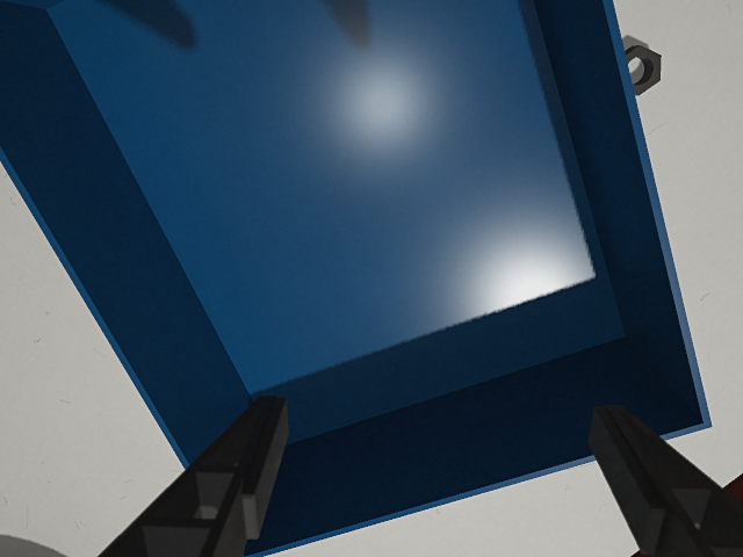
> Please find the distance between the nut and the gripper's fingertips. Use cm. Number only.
22.2
> Please find the distance between the bin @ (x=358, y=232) and the gripper's fingertips. Use cm. Number only.
18.3
> Please find the distance between pixel (x=314, y=195) and the gripper's fingertips. Use cm. Number only.
18.8
> Please find the distance between pixel (x=55, y=36) and the gripper's fingertips. Use cm. Number only.
26.0
> Please find the distance between pixel (x=630, y=40) and the gripper's fingertips. Use cm. Number only.
22.7
